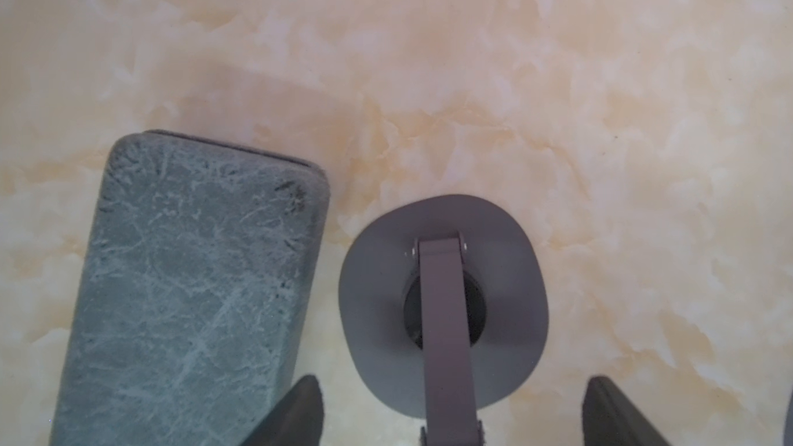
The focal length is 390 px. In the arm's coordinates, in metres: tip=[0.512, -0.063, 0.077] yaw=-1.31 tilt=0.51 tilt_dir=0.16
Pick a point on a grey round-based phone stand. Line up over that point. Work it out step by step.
Grey round-based phone stand: pixel (379, 274)
Going straight down, the gripper lands at: (445, 314)
Offset right in the picture ≈ -0.026 m
Offset up in the picture ≈ 0.015 m
Picture right, in the arm's axes = (cos(yaw), sin(yaw)) = (cos(-1.31), sin(-1.31)) = (0.258, -0.966)
Picture up, in the arm's axes = (-sin(yaw), cos(yaw)) = (0.966, 0.258)
Move = offset right × picture right + offset up × picture up = -0.026 × (0.258, -0.966) + 0.015 × (0.966, 0.258) = (0.008, 0.029) m
Goal = tip + move = (0.512, -0.063) + (0.008, 0.029) = (0.520, -0.034) m
Distance to move = √(0.008² + 0.029²) = 0.030 m
Lined up before the move (within 0.02 m)? 0.030 ≥ 0.02, so no
